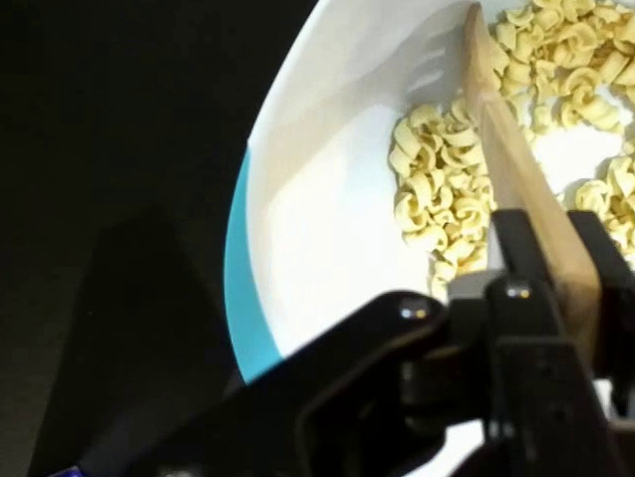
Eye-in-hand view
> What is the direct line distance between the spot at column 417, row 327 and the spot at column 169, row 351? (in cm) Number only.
38.1
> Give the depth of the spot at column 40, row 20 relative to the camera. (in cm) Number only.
42.6
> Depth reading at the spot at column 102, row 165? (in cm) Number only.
44.7
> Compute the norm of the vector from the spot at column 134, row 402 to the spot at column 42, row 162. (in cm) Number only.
15.9
